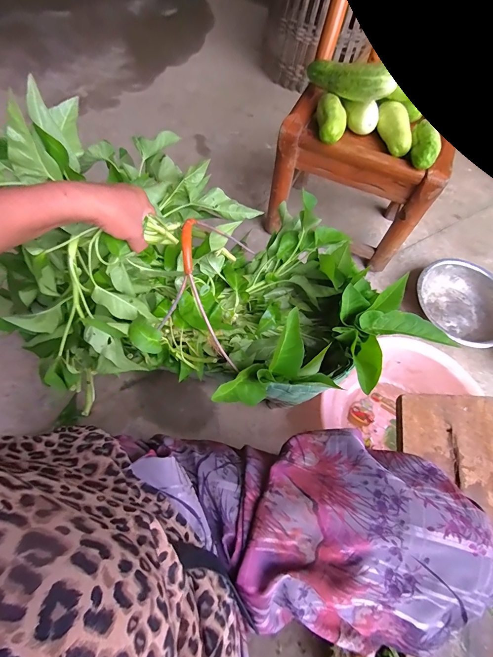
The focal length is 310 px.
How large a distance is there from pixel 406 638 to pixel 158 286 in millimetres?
590

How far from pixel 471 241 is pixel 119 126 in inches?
52.94

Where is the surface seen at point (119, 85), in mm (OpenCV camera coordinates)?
(-564, -1083, 1397)

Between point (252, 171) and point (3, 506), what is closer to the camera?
point (3, 506)

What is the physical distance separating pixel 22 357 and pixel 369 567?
841mm

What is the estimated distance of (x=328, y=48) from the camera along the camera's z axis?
0.721 meters

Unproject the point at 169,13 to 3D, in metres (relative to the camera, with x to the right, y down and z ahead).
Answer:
(-0.437, -1.794, 1.784)

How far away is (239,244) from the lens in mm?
645

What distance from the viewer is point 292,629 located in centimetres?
58.2

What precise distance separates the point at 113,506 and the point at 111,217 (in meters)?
0.303

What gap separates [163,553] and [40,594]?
11.1 cm

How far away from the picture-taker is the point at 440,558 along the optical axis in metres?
0.295

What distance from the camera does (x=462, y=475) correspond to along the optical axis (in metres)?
0.481

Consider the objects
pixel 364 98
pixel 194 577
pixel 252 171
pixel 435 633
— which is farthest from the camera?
pixel 252 171

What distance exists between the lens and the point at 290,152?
0.744m

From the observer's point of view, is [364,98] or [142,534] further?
[364,98]

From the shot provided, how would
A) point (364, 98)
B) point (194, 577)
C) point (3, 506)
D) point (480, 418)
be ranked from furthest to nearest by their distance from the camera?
point (364, 98)
point (480, 418)
point (194, 577)
point (3, 506)

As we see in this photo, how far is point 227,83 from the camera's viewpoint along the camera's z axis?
1.438 meters

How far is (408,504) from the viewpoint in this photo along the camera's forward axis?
1.046 ft

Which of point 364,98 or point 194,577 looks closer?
point 194,577

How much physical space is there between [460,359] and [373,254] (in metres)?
0.369

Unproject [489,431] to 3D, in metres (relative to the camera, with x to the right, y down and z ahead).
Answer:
(0.395, 0.168, 0.510)

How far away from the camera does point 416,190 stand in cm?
69.8
